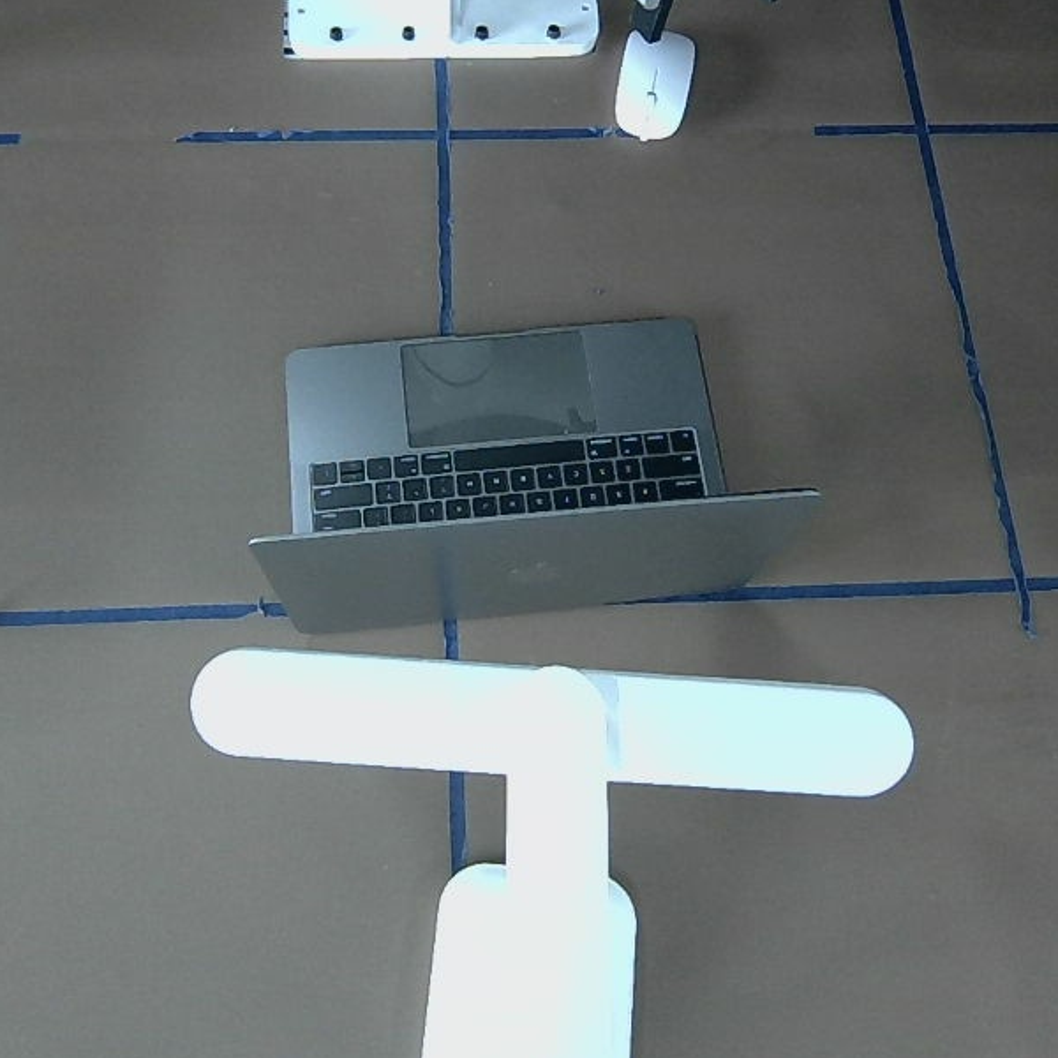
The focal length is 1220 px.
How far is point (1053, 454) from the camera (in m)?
0.905
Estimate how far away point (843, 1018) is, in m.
0.741
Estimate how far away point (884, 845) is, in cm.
78.2
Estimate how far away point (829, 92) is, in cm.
102.9
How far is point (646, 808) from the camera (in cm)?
78.3
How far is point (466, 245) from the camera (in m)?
0.957
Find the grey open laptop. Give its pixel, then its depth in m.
(388, 501), 0.852 m
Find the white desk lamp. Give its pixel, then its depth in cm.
(531, 972), 42.3 cm
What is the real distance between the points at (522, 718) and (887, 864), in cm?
42.4
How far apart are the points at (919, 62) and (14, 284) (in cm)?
77.2
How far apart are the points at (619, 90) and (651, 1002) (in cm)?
68.3
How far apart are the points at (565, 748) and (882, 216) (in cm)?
66.3
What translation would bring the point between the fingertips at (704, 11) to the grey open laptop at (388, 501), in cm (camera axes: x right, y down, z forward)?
-20.4, 29.8, 12.2
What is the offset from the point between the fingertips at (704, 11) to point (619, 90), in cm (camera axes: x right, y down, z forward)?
-3.2, -3.4, 27.0
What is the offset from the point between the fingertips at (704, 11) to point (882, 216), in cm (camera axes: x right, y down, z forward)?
17.9, 7.2, 25.4
